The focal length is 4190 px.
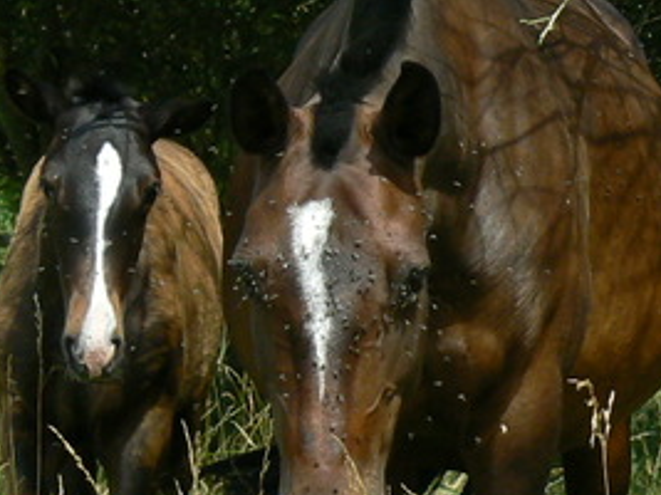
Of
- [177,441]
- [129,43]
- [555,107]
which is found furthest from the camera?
[129,43]

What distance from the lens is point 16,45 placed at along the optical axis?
21758mm

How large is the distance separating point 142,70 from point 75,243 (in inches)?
367

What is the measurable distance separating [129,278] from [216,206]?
320 centimetres

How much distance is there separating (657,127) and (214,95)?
9656 mm

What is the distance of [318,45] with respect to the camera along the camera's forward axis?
10.9 metres

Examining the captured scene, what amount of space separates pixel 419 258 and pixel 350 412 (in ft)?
1.61

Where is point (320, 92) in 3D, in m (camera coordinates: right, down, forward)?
(-0.02, -0.35, 9.48)

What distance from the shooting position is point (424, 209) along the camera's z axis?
915 centimetres

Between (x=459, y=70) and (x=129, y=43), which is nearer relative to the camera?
(x=459, y=70)

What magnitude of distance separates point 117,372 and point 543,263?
2.76 meters

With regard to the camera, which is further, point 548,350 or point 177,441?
point 177,441

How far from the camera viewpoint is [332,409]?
8.40 metres

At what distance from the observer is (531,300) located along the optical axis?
981 cm

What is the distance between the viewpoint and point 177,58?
22.1 m

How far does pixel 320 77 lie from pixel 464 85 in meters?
0.42

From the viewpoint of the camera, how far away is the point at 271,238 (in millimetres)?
8719

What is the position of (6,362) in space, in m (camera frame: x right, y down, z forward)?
(-1.06, 0.38, 13.68)

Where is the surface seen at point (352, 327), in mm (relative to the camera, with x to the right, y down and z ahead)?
(45, 163, 8508)

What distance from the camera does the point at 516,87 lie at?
10438 millimetres

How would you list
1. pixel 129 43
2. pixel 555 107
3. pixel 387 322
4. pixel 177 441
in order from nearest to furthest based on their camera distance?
pixel 387 322 → pixel 555 107 → pixel 177 441 → pixel 129 43

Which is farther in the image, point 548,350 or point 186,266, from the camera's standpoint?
point 186,266

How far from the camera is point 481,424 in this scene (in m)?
9.88
